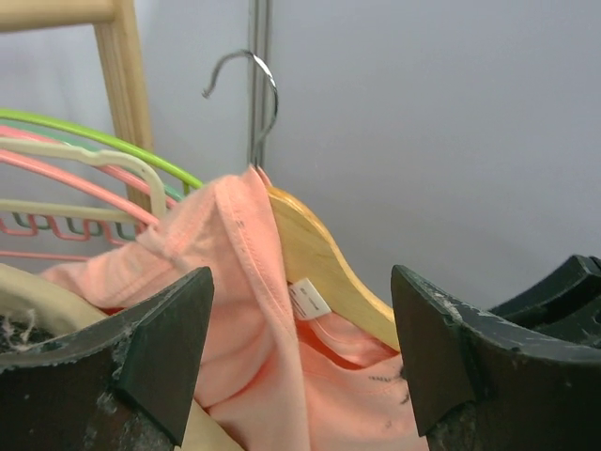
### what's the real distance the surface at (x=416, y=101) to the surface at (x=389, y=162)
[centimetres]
I get 12.3 centimetres.

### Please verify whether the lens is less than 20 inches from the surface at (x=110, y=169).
yes

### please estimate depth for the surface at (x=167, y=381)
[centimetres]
Approximately 9.8 centimetres.

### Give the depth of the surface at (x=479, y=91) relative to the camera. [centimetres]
It's roughly 53.9 centimetres from the lens.

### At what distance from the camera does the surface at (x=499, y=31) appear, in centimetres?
That's 49.3 centimetres.

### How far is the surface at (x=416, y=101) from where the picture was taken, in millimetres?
602 millimetres.

